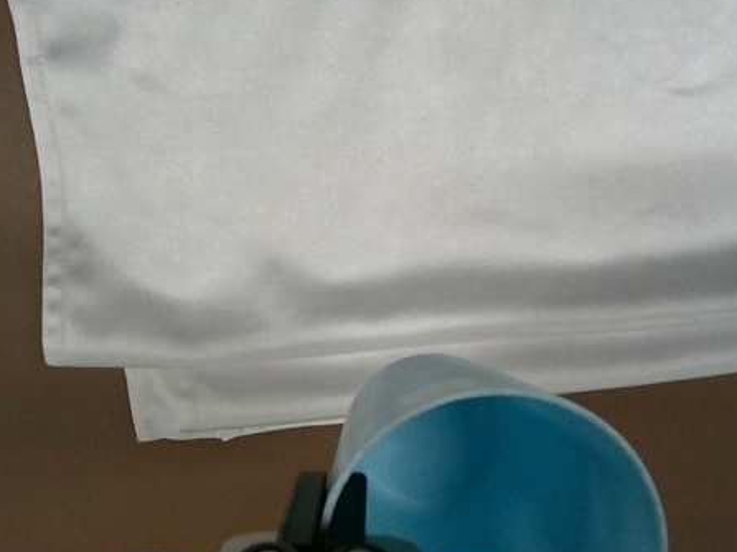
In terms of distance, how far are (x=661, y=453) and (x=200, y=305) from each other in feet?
0.83

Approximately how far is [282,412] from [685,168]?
231 mm

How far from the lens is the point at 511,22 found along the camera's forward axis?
299 mm

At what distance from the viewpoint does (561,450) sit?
18.6cm

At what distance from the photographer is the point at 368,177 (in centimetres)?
31.0

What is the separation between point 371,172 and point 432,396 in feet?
0.60

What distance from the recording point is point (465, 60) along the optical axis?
302mm

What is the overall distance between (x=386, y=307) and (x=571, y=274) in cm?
9.2

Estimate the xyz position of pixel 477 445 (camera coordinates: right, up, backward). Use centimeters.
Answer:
(3.6, -5.7, -21.3)

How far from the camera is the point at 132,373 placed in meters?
0.33

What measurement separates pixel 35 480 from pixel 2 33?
0.23 metres

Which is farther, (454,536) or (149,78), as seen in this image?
(149,78)

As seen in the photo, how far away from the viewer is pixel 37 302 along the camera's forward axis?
0.33 metres

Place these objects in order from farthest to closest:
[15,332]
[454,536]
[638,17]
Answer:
[15,332] → [638,17] → [454,536]

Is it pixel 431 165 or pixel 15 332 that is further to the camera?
pixel 15 332

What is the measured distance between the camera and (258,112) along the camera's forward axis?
1.004ft

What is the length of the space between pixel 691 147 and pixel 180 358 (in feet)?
0.88

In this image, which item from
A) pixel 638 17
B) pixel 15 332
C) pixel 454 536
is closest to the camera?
pixel 454 536

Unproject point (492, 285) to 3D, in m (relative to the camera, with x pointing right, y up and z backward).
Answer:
(0.061, -0.005, -0.315)

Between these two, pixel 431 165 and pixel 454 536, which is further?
pixel 431 165

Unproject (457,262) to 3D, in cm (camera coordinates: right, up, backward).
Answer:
(4.4, 0.6, -31.4)

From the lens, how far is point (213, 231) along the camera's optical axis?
1.027ft

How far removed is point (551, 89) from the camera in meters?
0.30
